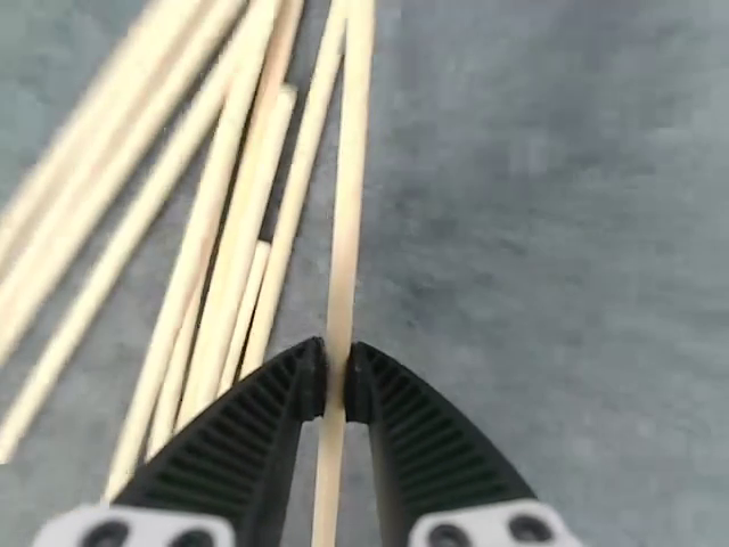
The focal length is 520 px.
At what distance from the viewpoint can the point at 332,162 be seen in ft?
0.534

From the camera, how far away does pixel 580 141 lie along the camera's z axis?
0.571 feet

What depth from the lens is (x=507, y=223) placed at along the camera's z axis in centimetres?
17.6

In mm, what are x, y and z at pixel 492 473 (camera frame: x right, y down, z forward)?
(22, 34, 87)

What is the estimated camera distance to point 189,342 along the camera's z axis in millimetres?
165

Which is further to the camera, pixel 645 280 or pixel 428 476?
pixel 645 280

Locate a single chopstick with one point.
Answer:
(350, 171)

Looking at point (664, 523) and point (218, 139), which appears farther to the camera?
point (664, 523)

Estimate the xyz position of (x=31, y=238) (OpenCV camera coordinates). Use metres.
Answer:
(-0.097, -0.009, 0.153)

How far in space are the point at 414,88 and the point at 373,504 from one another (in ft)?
0.470

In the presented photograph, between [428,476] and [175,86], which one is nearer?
[428,476]

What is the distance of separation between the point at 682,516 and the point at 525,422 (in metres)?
0.085

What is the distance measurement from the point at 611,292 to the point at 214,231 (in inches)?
5.47

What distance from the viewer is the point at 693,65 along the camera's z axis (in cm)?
17.6

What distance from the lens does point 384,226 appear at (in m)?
0.169

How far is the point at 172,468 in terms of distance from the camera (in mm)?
86

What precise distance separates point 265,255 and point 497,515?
0.109 metres

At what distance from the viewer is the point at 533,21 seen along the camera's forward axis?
0.165 metres
